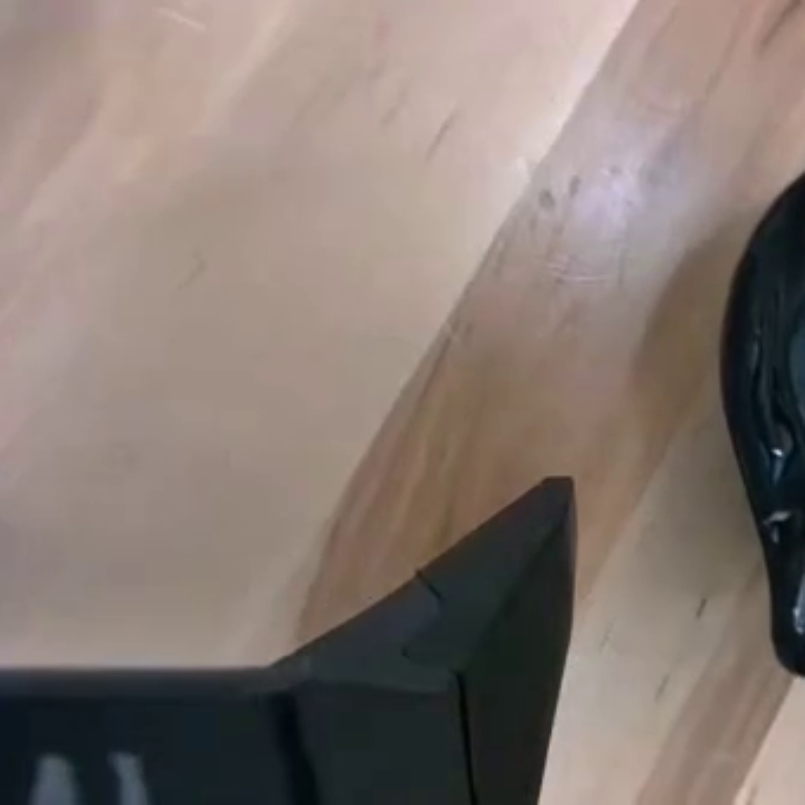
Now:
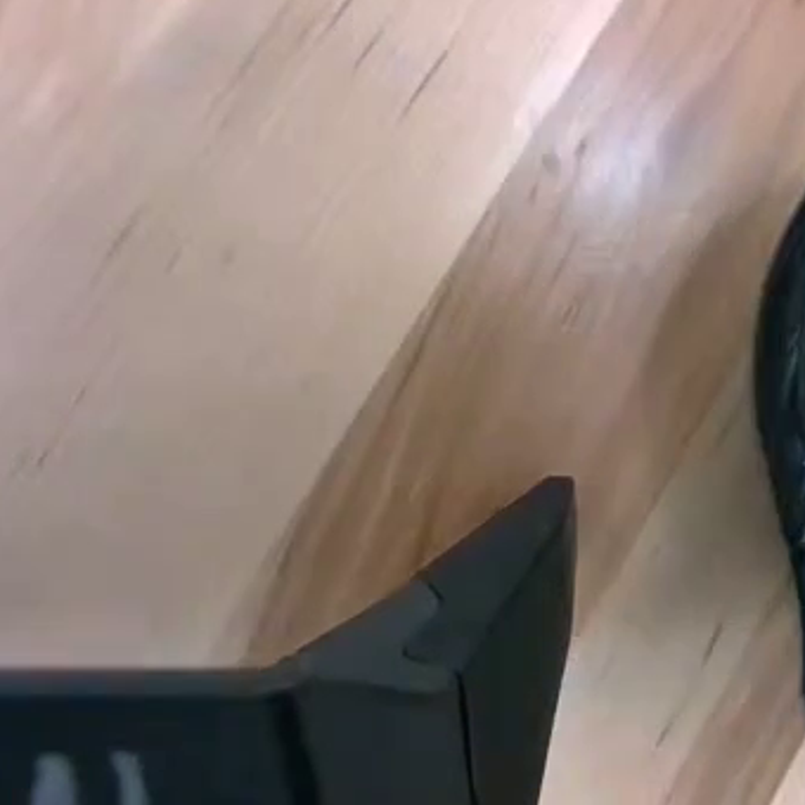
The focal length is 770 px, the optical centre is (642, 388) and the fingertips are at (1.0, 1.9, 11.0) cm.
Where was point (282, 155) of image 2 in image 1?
[322, 200]
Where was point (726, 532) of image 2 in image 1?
[708, 512]
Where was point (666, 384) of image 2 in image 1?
[651, 385]
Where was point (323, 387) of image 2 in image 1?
[359, 393]
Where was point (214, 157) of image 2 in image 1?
[266, 203]
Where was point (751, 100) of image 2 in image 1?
[720, 136]
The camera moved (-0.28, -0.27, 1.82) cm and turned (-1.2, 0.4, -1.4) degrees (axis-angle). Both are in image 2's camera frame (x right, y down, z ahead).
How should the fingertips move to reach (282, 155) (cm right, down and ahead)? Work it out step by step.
Same point in image 1: (322, 200)
Lens distortion: small
Without the rotation = (322, 200) rotated by (1.2, -0.4, 1.4) degrees = (319, 174)
Shift in x = 319 - 282 = 37 px
Pixels from centre = 319 - 642 = -323 px
Depth = (focal length · move right - pixels from centre · move ahead) / shift = (770 · (-0.28) - (-323) · 1.82) / 37 = (-215.6 - (-587.86)) / 37 = 372.26 / 37 = 10.1 cm
Right of the camera = (x - centre x) · depth / focal length = (282 - 642) · 10.1 / 770 = -4.7 cm
Down from the camera = (y - centre y) · depth / focal length = (155 - 388) · 10.1 / 770 = -3.1 cm
Offset = (right, down, depth) - fingertips = (-4.7, -3.1, 10.1) - (1.0, 1.9, 11.0) = (-5.7, -5.0, -0.9) cm
Would closing now pinch that exact spot? no
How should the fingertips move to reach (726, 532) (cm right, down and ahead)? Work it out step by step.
Same point in image 1: (708, 512)
Lens distortion: small
Without the rotation = (708, 512) rotated by (1.2, -0.4, 1.4) degrees = (700, 497)
Shift in y = 497 - 532 = -35 px
Pixels from centre = 497 - 388 = 109 px
Depth = (focal length · move down - pixels from centre · move ahead) / shift = (770 · (-0.27) - 109 · 1.82) / (-35) = (-207.9 - 198.38) / (-35) = -406.28 / (-35) = 11.6 cm
Right of the camera = (x - centre x) · depth / focal length = (726 - 642) · 11.6 / 770 = 1.3 cm
Down from the camera = (y - centre y) · depth / focal length = (532 - 388) · 11.6 / 770 = 2.2 cm
Offset = (right, down, depth) - fingertips = (1.3, 2.2, 11.6) - (1.0, 1.9, 11.0) = (0.3, 0.3, 0.6) cm
Would closing now pinch that exact spot? maybe
